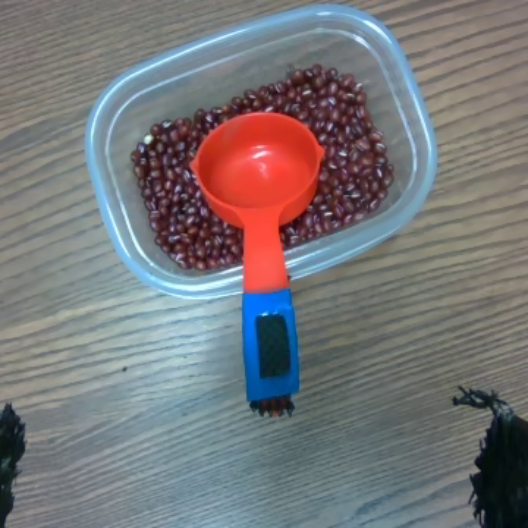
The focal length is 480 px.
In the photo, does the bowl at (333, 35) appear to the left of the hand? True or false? false
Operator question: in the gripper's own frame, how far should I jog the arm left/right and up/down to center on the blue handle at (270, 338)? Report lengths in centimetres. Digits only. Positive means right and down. 1, 4
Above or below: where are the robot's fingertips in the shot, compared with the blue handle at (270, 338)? below
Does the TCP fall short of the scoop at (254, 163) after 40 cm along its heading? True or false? false
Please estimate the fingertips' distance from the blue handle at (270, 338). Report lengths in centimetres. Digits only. 10
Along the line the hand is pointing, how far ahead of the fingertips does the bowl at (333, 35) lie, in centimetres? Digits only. 19
